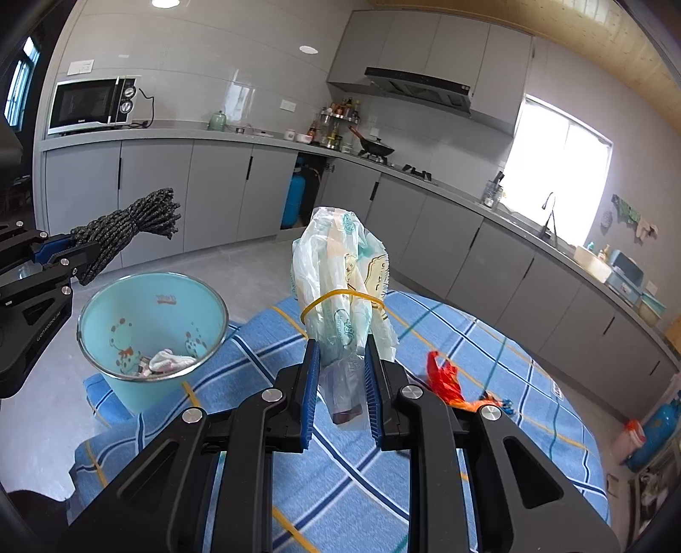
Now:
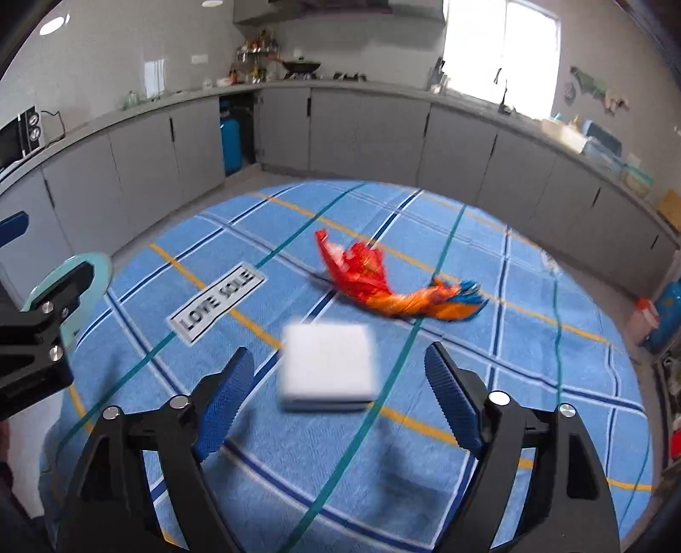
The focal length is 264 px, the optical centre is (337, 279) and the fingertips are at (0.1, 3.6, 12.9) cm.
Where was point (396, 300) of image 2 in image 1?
[466, 405]
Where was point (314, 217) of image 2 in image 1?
[408, 328]
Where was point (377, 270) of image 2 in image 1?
[457, 383]
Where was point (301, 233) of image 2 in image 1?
[401, 340]
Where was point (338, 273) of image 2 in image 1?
[436, 381]
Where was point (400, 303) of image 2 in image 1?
[468, 407]
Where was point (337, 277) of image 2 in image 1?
[433, 384]
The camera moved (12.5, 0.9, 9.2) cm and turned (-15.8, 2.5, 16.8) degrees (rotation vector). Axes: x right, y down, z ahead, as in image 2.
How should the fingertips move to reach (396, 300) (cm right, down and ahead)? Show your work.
Match in image 1: (466, 405)
Lens distortion: too large to triangulate
Depth ≈ 21.0 cm
Right of the camera = (x - centre x) × depth / focal length = (396 - 337) × 21.0 / 264 = 4.7 cm
Down from the camera = (y - centre y) × depth / focal length = (300 - 279) × 21.0 / 264 = 1.7 cm
From the fingertips = (right, down, depth) - fingertips = (4.7, 1.7, 21.0) - (0.1, 3.6, 12.9) = (4.6, -1.9, 8.1) cm
Is that point where the fingertips would close? no
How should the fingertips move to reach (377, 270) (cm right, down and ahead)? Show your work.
Match in image 1: (457, 383)
Lens distortion: too large to triangulate
Depth ≈ 22.6 cm
Right of the camera = (x - centre x) × depth / focal length = (377 - 337) × 22.6 / 264 = 3.4 cm
Down from the camera = (y - centre y) × depth / focal length = (270 - 279) × 22.6 / 264 = -0.8 cm
From the fingertips = (right, down, depth) - fingertips = (3.4, -0.8, 22.6) - (0.1, 3.6, 12.9) = (3.3, -4.4, 9.7) cm
Is that point where the fingertips would close? no
